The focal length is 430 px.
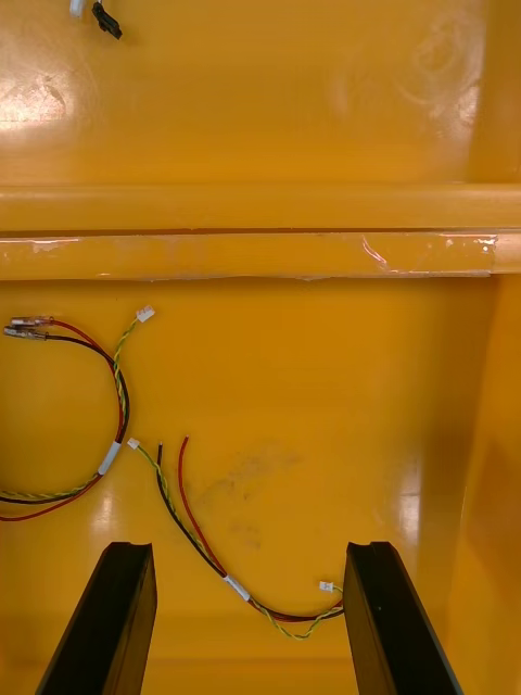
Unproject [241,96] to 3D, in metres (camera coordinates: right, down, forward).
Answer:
(-0.004, -0.115, 0.195)

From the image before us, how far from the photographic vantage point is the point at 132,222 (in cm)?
15.0

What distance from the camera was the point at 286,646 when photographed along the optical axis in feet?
0.952

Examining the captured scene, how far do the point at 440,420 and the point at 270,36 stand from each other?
212mm

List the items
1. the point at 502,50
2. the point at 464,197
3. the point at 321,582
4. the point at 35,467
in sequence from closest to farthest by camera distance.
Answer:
1. the point at 464,197
2. the point at 502,50
3. the point at 35,467
4. the point at 321,582

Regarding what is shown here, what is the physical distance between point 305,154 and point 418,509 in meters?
0.212

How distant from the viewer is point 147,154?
202 millimetres

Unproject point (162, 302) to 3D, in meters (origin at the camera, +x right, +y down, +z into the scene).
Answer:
(-0.046, -0.023, 0.222)

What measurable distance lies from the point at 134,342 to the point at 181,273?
0.086 meters

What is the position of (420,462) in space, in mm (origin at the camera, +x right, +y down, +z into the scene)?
(99, 67, 249)

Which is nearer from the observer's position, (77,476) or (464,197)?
(464,197)

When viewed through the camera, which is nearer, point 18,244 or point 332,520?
point 18,244

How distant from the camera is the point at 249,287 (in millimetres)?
220

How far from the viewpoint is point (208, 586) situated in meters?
0.275

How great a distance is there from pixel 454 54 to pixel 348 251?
0.120 m

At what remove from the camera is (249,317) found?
0.225 meters

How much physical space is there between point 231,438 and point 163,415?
4.1 centimetres

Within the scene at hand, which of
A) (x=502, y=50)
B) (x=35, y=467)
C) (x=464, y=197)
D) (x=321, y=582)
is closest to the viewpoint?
(x=464, y=197)

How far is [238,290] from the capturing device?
22.0 centimetres

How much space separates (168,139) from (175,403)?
134mm

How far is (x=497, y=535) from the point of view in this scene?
22.8cm

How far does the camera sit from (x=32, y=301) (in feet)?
0.726

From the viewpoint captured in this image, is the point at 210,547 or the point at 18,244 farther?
the point at 210,547
